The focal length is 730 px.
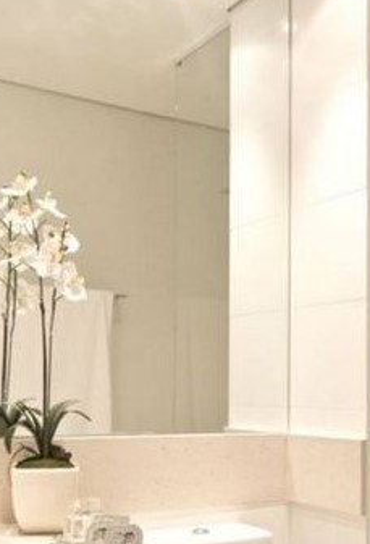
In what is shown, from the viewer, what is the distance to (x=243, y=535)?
70.3 inches

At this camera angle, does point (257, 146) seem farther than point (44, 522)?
Yes

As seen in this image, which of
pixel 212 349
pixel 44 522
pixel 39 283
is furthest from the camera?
pixel 212 349

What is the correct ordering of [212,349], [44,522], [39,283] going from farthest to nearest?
[212,349]
[39,283]
[44,522]

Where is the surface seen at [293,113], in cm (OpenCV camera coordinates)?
(33, -47, 230)

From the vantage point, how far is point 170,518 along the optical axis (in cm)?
188

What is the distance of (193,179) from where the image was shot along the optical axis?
7.31 feet

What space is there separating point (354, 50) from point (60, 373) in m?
1.18

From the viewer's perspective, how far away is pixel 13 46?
6.32 feet

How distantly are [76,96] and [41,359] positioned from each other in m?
0.71

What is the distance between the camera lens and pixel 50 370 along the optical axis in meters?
1.84

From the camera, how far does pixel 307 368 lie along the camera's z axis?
2.12 meters

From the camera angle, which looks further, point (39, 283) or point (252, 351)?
point (252, 351)

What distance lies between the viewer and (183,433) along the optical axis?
201 centimetres

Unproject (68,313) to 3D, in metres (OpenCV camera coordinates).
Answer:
(-0.30, 0.11, 1.90)

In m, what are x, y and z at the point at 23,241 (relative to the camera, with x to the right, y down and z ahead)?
(-0.41, -0.07, 1.86)

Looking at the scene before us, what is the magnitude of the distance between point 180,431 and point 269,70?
114cm

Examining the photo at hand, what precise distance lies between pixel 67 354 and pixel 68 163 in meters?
0.50

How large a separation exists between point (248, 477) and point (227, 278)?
609 millimetres

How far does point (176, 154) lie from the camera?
7.22ft

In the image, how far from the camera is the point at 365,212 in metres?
1.99

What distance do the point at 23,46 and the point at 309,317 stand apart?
107 centimetres
